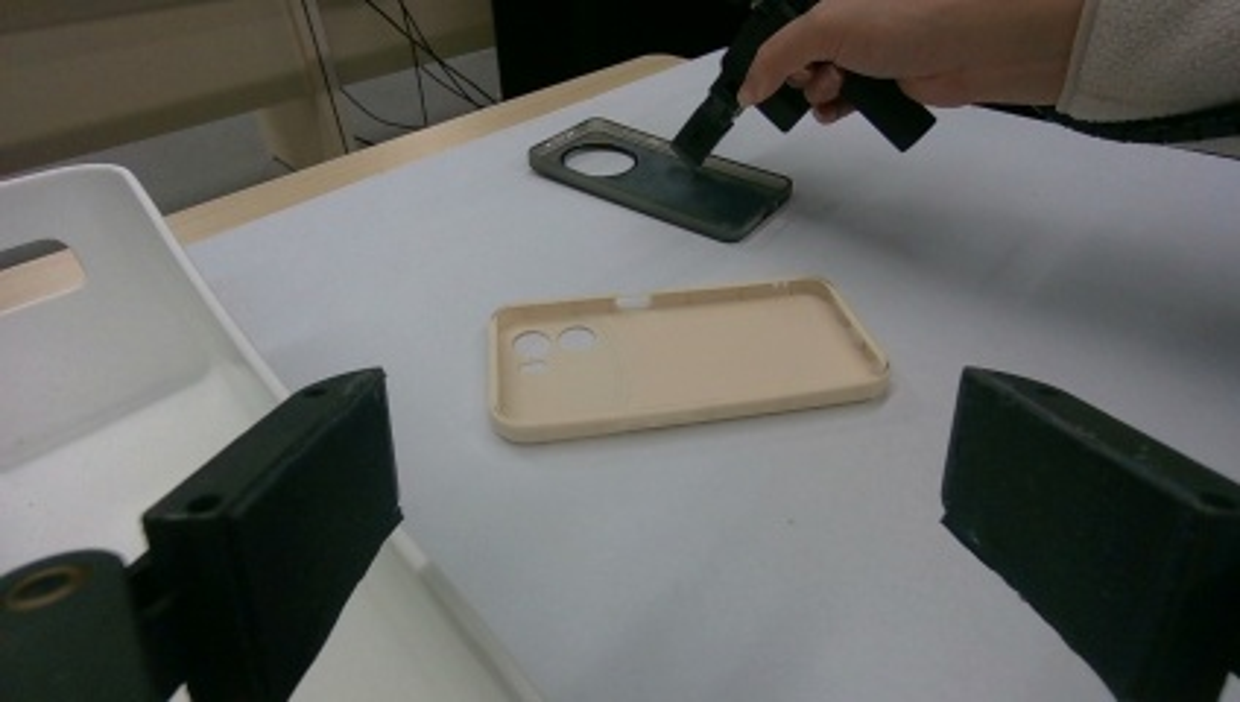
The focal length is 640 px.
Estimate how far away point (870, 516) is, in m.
0.224
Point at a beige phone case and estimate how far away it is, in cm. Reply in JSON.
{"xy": [609, 364], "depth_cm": 28.6}
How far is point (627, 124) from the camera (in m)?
0.499
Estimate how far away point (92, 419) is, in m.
0.257
